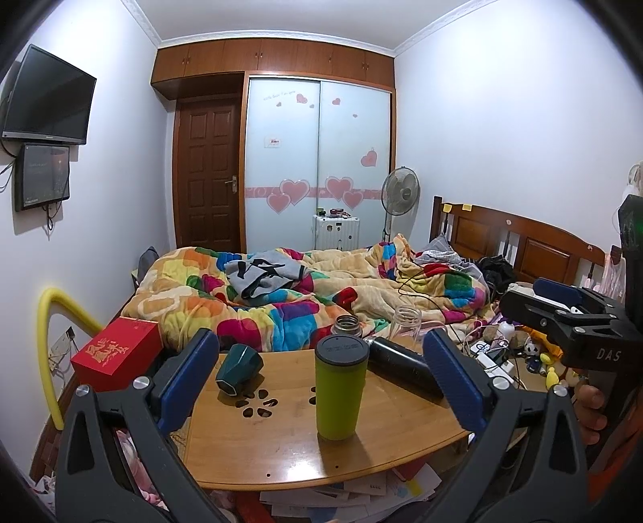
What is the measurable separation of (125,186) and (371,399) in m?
2.233

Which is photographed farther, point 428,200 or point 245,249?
point 245,249

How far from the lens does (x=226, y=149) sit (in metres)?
2.563

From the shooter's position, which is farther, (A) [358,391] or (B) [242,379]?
(B) [242,379]

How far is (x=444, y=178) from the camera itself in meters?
1.721

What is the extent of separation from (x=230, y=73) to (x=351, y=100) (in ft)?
4.102

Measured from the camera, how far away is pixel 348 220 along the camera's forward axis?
80.29 inches

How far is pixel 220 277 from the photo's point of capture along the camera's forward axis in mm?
1164

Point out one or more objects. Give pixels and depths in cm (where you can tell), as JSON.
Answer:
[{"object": "red box", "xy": [117, 349]}, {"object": "wooden table", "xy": [281, 454], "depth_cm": 28.2}, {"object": "colourful quilt", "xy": [322, 290]}, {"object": "dark green faceted cup", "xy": [237, 368], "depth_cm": 39.5}, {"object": "lime-green tumbler", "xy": [340, 388], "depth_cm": 26.4}]

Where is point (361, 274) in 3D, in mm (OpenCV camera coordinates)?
(197, 73, 1217)

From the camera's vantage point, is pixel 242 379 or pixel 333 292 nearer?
pixel 242 379

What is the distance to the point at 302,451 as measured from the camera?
291 millimetres

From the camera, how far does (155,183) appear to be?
2.142 metres

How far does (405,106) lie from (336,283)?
211.5cm

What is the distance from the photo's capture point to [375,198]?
2512 millimetres

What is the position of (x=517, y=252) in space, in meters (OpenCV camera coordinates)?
(1.126, -0.046, 1.090)

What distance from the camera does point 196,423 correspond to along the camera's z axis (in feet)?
1.027

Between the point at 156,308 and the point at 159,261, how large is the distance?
0.503m
